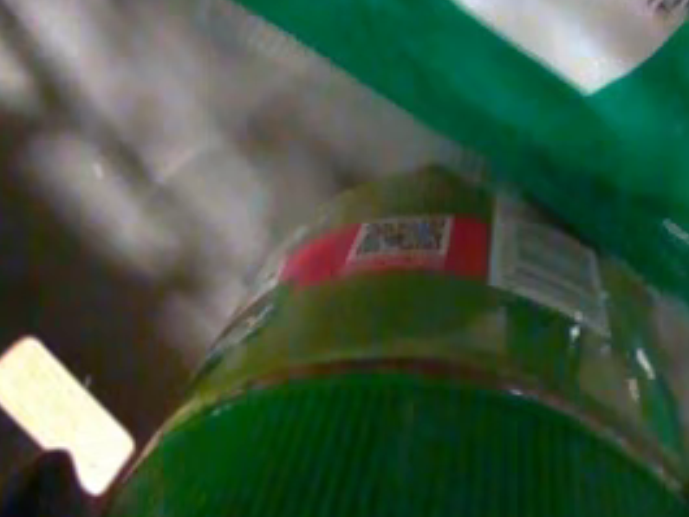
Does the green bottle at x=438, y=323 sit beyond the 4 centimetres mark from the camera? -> yes
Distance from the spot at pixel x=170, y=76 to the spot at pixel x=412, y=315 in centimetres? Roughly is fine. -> 7 centimetres
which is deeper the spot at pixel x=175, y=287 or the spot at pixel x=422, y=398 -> the spot at pixel x=175, y=287
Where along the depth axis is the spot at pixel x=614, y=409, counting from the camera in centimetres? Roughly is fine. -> 8 centimetres
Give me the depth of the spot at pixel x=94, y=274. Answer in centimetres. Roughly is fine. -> 15 centimetres
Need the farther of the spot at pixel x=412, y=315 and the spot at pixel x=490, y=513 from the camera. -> the spot at pixel x=412, y=315
